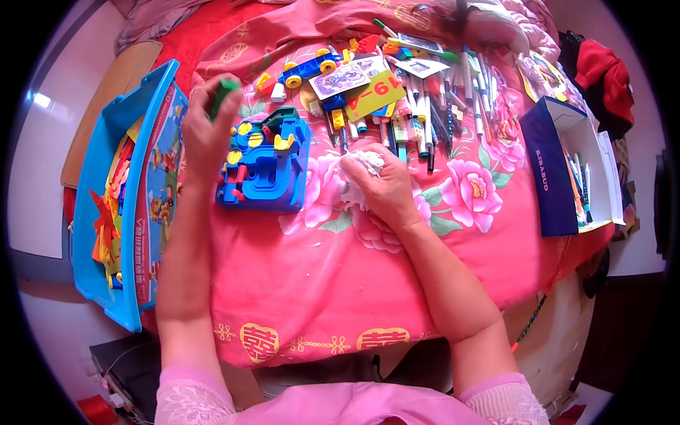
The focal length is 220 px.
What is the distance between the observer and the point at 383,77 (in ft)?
0.961

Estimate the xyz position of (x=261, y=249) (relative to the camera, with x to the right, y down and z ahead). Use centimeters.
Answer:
(-10.8, 6.1, 28.3)

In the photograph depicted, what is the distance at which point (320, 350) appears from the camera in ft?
0.845

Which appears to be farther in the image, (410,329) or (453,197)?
(453,197)

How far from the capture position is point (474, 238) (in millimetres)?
277

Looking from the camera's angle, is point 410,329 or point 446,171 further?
point 446,171

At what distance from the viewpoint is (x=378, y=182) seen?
0.248m

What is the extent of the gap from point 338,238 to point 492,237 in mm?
236

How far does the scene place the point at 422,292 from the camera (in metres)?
0.268

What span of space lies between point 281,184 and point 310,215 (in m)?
0.066

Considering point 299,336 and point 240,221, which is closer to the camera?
point 299,336

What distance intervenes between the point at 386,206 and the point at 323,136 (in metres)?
0.149

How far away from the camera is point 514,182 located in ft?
0.936

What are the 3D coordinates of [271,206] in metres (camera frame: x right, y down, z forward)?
(-0.093, 0.001, 0.287)

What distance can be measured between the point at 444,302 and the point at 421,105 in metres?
0.286

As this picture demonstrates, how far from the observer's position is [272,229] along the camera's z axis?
0.292 metres

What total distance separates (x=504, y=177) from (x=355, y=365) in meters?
0.750

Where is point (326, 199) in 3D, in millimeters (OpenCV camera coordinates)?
(-19, -8, 300)

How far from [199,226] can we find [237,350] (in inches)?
8.50

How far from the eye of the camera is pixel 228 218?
296mm

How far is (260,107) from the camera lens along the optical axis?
0.336 meters
